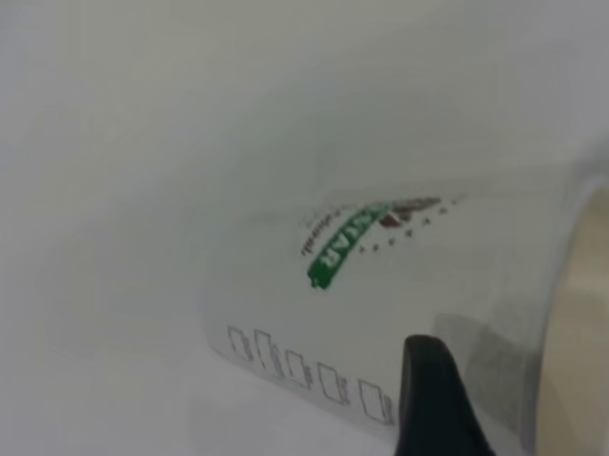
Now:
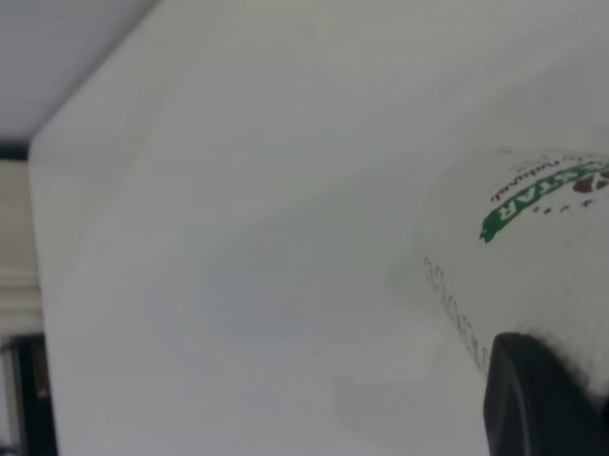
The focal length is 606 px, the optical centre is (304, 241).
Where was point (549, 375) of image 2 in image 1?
on the gripper
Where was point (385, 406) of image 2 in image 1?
[180, 434]
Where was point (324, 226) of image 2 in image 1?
[114, 254]
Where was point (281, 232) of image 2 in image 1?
[68, 261]
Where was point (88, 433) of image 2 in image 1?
out of view
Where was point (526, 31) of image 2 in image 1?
[293, 71]
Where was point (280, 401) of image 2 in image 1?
[72, 441]
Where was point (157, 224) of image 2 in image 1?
out of view
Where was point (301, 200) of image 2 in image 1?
[88, 227]
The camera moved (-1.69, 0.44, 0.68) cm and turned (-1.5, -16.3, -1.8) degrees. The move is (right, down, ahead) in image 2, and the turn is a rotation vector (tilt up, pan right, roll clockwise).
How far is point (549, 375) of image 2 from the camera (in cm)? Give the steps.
Match in image 1: it moves with the camera, so can't triangulate
Depth by eye ≈ 10.6 cm
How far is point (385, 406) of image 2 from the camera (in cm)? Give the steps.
Match in image 1: (180, 434)
Lens distortion: small
Corrected for the turn = (180, 434) rotated by (1.5, 16.3, 1.8) degrees = (349, 412)
Shift in x = 349 - 385 = -36 px
Pixels from centre = 349 - 304 = 45 px
Depth = (focal length · move right - pixels from centre · move ahead) / shift = (606 · (-1.69) - 45 · 0.68) / (-36) = (-1024.14 - 30.6) / (-36) = -1054.74 / (-36) = 29.3 cm
